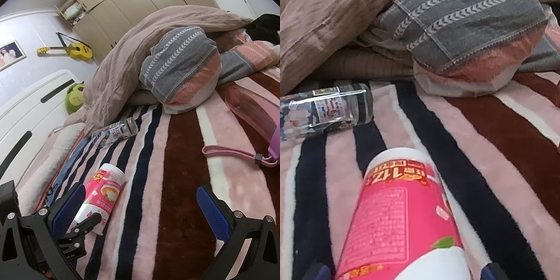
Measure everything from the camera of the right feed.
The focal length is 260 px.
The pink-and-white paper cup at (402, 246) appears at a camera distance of 0.097 m.
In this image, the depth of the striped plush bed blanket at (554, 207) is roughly 0.186 m.
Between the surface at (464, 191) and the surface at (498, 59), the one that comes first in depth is the surface at (464, 191).
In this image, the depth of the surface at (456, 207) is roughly 0.196 m.
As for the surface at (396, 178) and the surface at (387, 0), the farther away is the surface at (387, 0).
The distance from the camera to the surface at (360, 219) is 0.123 m.
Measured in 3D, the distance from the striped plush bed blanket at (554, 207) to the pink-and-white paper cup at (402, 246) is 0.148 m.
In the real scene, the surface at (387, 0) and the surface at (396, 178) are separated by 0.375 m, point to point.
